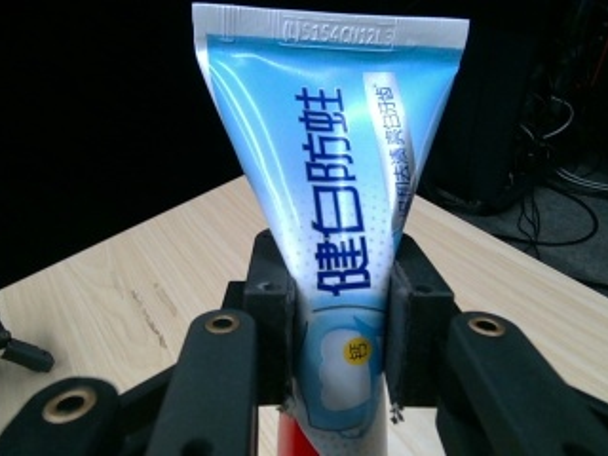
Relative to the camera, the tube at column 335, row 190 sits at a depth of 0.09 metres.
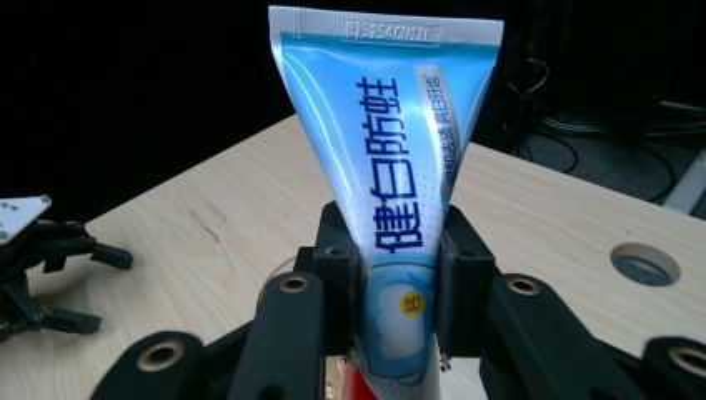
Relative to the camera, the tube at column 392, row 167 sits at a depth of 0.09 metres.
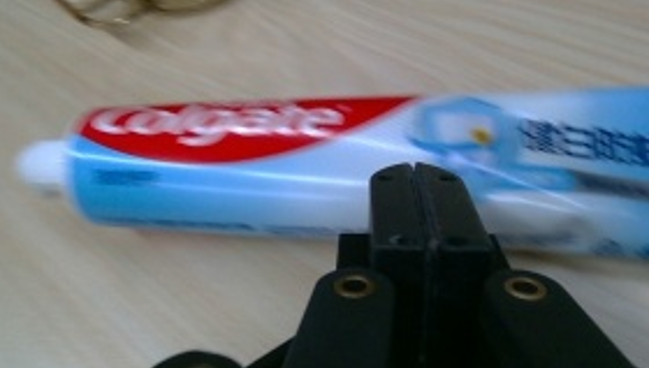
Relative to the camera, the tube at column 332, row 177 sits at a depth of 0.12 metres.
